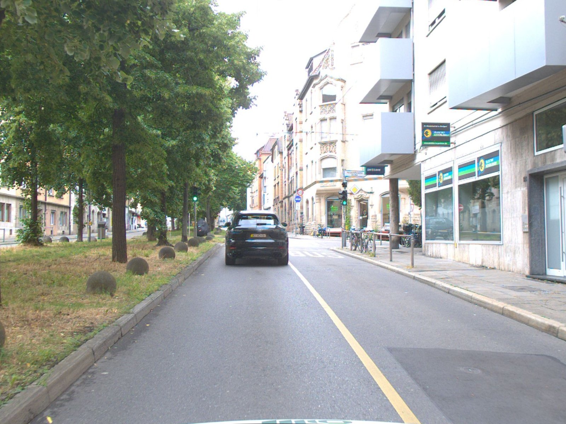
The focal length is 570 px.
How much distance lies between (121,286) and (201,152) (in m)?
13.1

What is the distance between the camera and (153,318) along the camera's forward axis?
8.36 meters

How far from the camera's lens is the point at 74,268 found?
12.6 meters

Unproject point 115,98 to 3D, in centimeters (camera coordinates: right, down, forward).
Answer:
(-402, -261, 1369)

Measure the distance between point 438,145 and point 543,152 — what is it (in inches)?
217

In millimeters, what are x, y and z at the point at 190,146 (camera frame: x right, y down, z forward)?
(-3367, -2279, 20842)

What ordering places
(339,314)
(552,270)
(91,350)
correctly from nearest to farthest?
(91,350), (339,314), (552,270)

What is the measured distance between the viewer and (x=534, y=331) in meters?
8.14

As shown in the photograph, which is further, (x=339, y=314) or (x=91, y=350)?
(x=339, y=314)

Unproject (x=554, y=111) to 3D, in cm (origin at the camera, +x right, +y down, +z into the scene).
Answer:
(671, -237, 1417)

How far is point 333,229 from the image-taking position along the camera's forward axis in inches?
2091

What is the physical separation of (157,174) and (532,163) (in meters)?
10.1

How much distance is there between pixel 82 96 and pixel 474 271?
10.4 metres

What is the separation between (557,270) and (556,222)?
107 centimetres

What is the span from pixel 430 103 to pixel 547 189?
8.77 m

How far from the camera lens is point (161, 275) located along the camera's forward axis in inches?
497

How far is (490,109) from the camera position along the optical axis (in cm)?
1549

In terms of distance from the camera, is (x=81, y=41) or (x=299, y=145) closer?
(x=81, y=41)

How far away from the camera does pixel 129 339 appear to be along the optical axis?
7025 mm

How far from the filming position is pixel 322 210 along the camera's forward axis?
177ft

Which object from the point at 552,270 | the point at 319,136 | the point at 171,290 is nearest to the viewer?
the point at 171,290

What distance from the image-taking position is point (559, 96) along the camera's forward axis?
1274 centimetres
